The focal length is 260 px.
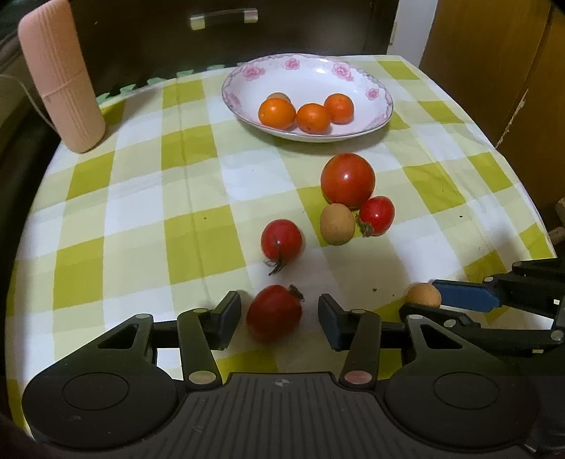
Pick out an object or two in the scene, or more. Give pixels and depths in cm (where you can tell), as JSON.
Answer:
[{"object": "large tomato", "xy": [348, 180], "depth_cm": 18.6}, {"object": "ribbed pink cylinder", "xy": [62, 76]}, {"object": "oval cherry tomato", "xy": [377, 214], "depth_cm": 18.7}, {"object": "brownish round fruit", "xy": [279, 96], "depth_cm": 24.4}, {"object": "yellow-and-white checked tablecloth", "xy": [141, 198], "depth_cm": 20.8}, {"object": "flowered white bowl", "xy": [374, 88], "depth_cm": 26.4}]

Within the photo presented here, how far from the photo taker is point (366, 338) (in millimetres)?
82

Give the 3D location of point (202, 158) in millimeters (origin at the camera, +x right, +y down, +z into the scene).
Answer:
(-75, -76, 234)

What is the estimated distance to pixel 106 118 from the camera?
0.884ft

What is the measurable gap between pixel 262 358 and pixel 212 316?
0.061m

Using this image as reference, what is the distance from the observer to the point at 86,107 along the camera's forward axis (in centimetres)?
20.0

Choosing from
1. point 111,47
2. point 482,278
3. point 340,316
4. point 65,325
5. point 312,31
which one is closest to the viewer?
point 340,316

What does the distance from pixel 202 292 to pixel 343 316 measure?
0.102 meters

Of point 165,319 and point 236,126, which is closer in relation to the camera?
point 165,319

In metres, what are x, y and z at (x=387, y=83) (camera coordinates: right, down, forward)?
(0.158, -0.233, 0.323)

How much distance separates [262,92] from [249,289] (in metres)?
0.231

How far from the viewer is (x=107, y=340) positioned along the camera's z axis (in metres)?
0.072

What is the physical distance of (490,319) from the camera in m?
0.165

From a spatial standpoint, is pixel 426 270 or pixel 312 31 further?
pixel 312 31

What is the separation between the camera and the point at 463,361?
2.26 inches

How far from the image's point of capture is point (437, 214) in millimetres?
215

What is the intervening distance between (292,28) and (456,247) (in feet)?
1.202

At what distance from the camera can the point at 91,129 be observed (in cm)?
22.3
